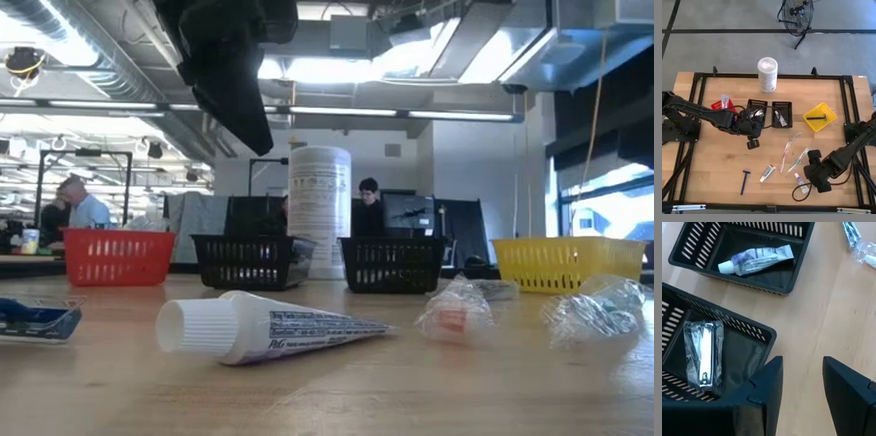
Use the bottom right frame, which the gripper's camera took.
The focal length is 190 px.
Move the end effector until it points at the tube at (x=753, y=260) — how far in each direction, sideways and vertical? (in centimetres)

left: 5.2 / up: 5.6

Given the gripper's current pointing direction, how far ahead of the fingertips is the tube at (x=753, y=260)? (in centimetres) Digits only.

17.0

